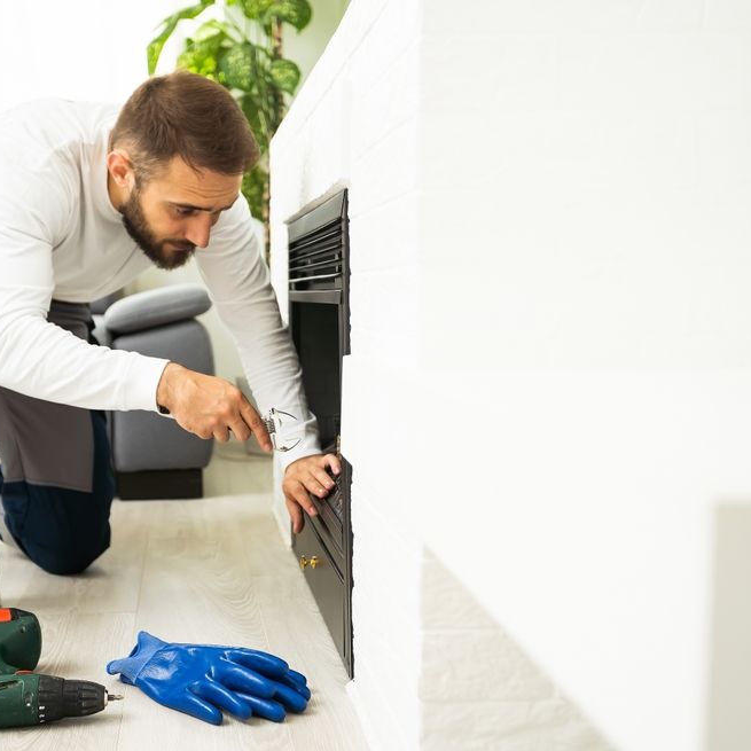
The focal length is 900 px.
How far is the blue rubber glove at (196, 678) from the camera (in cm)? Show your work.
Edge pixels: (106, 666), (310, 698)
True span ≈ 30.2 cm
Span in the image = √((310 − 106)² + (698 − 666)²) = 206 px
Distance = focal length × true span ÷ span in the image = 900 × 30.2 ÷ 206 = 131.9 cm
